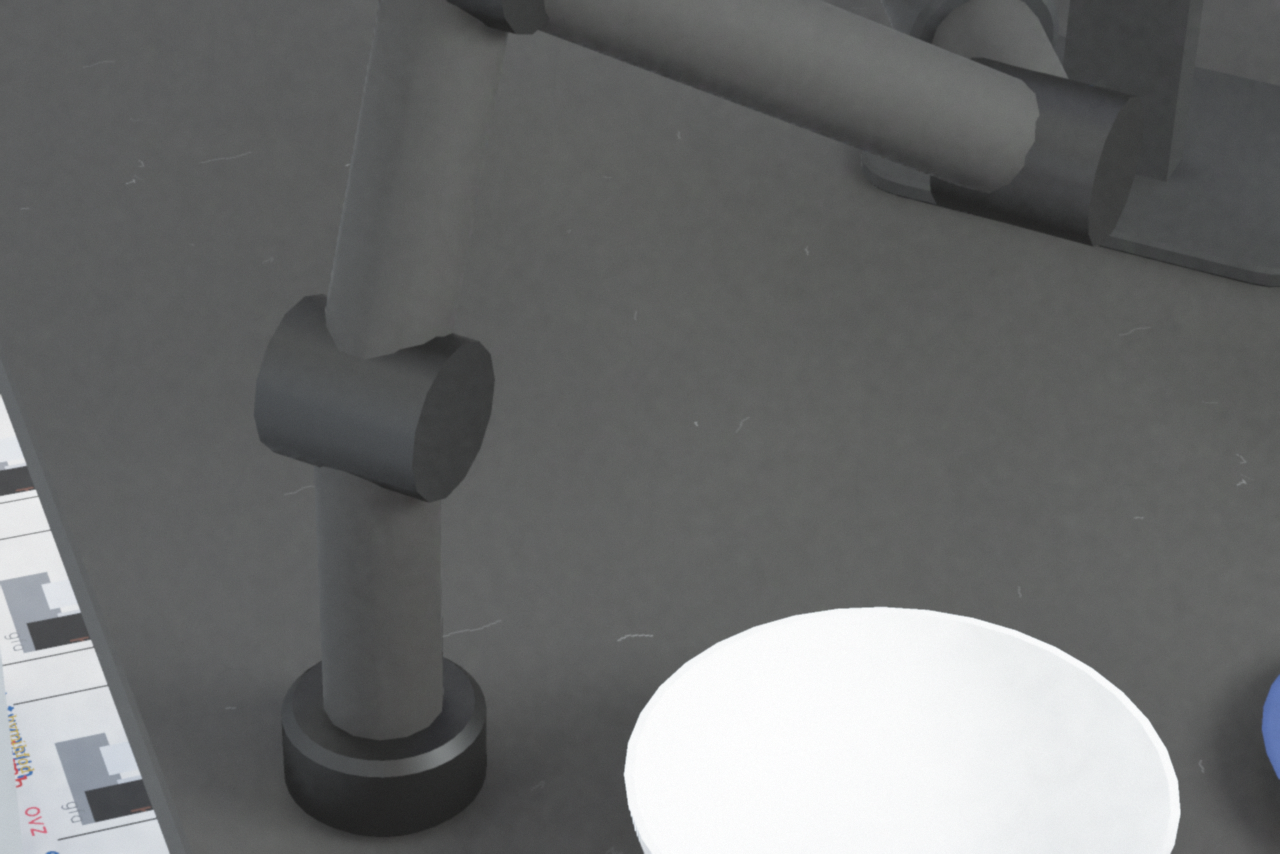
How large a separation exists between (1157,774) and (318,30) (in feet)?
2.304

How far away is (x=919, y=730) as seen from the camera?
46.54 inches

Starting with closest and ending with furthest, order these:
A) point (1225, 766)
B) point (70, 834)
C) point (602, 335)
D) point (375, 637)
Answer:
point (375, 637), point (1225, 766), point (602, 335), point (70, 834)

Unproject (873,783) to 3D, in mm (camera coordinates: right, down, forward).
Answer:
(83, 127, 1177)

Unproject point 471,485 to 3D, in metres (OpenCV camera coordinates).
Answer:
(-0.068, 0.024, 1.333)

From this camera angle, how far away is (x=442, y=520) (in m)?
1.313

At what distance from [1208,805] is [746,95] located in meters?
0.308

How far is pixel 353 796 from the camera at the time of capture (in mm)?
1145

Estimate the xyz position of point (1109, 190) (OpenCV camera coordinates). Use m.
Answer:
(0.165, -0.083, 1.164)

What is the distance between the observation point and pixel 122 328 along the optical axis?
4.665 ft

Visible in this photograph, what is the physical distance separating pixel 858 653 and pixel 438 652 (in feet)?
0.500

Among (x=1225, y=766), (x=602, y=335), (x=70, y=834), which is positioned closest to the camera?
(x=1225, y=766)

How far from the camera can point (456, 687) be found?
117.3 centimetres

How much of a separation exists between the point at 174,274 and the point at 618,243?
0.651 feet

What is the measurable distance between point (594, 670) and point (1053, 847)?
0.193m

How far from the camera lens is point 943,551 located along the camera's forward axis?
4.278 ft

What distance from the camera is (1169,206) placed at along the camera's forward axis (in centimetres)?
150.7

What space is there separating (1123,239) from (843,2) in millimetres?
265

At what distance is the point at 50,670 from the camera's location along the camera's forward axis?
268.0 cm

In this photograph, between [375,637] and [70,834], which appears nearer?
[375,637]

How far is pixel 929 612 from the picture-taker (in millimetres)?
1179

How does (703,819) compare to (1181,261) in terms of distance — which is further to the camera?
(1181,261)

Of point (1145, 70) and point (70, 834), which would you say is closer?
point (1145, 70)
